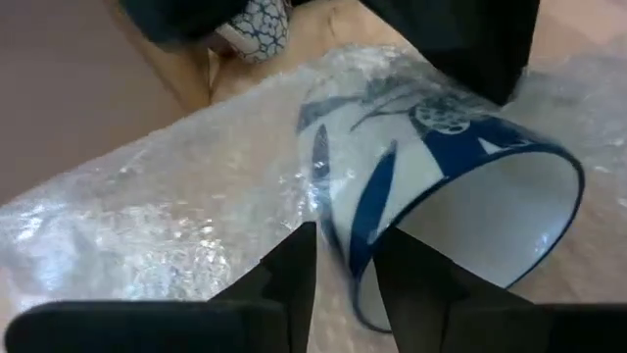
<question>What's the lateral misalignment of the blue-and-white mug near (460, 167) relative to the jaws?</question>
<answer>3.0 centimetres right</answer>
